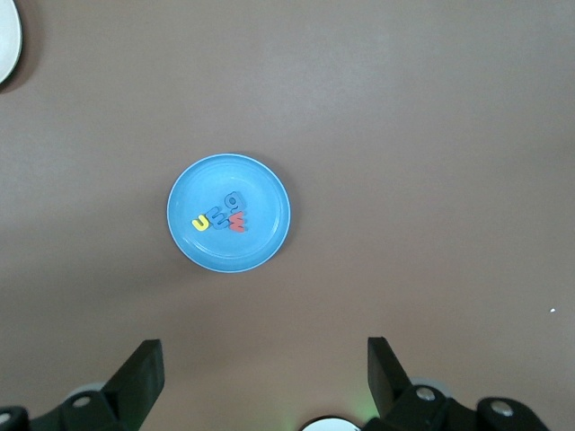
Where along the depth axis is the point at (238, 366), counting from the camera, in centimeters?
65.9 cm
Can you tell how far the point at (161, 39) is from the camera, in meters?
0.517 m
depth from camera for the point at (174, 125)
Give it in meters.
0.548 m
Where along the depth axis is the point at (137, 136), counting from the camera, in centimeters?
54.8 cm
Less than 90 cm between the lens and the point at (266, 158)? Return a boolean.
True
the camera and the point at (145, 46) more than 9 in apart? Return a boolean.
True
